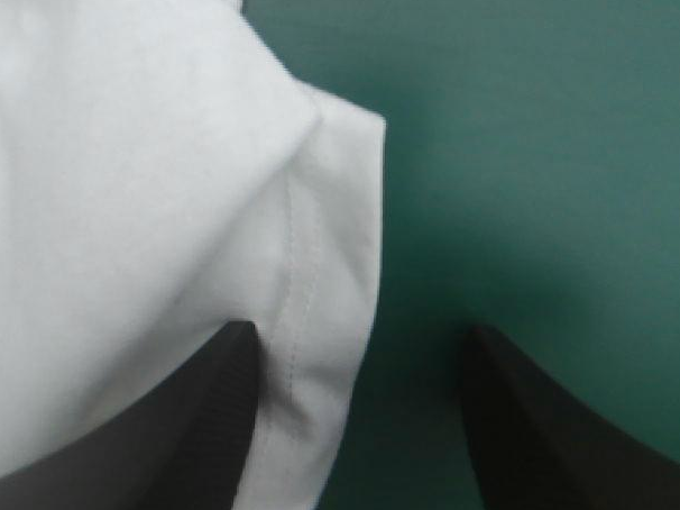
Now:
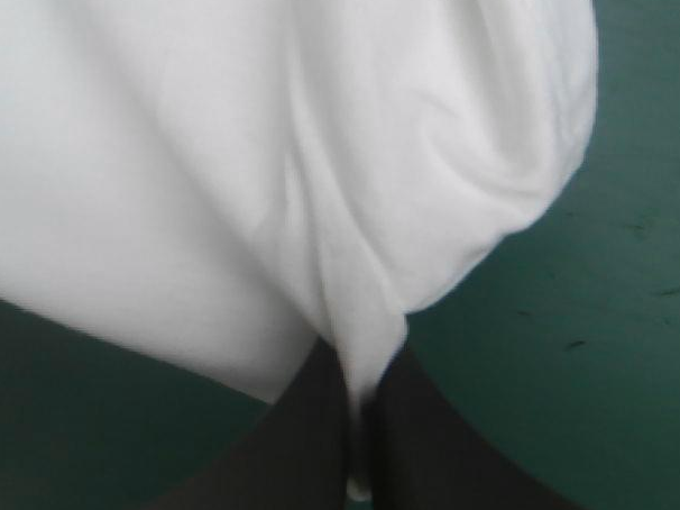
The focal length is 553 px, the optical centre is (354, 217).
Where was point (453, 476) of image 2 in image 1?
on the gripper
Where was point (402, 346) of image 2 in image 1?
on the gripper
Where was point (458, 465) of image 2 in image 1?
on the gripper
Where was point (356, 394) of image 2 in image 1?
on the gripper
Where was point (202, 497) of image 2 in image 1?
on the gripper
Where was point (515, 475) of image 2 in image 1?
on the gripper
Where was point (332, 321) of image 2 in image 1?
moved
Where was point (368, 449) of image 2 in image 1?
on the gripper
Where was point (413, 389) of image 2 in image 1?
on the gripper
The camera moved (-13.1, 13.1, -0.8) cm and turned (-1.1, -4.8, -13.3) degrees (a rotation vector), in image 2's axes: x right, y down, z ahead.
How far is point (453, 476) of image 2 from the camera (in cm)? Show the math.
Match in image 1: it moves with the camera, so can't triangulate
Estimated depth: about 6.7 cm
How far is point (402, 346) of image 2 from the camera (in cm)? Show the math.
Match in image 1: it moves with the camera, so can't triangulate
Estimated depth: about 10.7 cm
